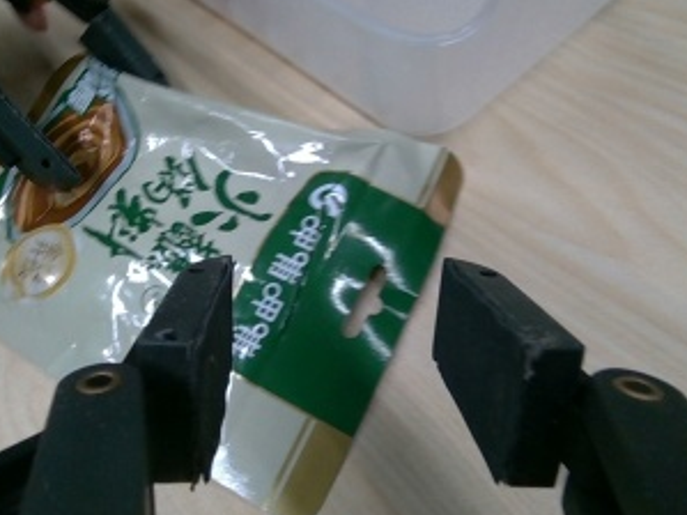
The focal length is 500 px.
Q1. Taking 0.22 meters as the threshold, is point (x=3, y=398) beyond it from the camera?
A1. no

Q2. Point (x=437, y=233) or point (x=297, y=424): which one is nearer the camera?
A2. Point (x=297, y=424) sits closer.

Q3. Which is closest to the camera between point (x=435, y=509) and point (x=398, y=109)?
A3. Looks like point (x=435, y=509).

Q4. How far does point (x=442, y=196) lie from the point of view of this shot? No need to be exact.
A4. Its depth is about 0.17 meters.

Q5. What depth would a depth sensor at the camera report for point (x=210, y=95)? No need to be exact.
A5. Somewhere near 0.21 meters.

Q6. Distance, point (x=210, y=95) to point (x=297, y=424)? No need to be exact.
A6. It's about 0.14 meters.

